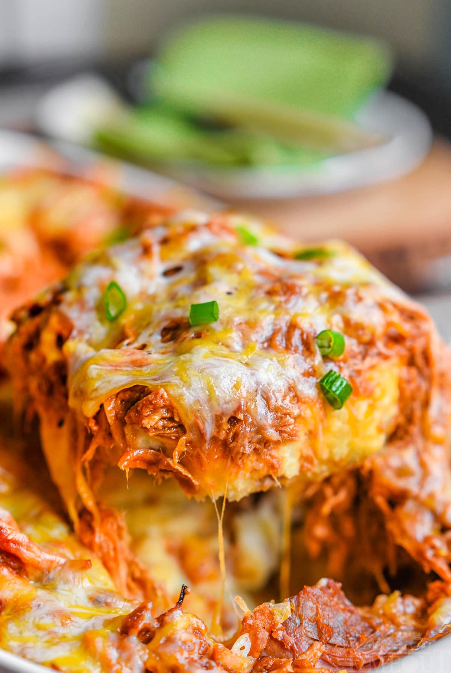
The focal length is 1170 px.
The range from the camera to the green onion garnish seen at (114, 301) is 26.2 cm.
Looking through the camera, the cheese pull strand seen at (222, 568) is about 24.3 cm away.
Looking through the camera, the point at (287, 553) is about 28.6 cm away.
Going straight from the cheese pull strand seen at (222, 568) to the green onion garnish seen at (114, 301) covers 6.4 cm.
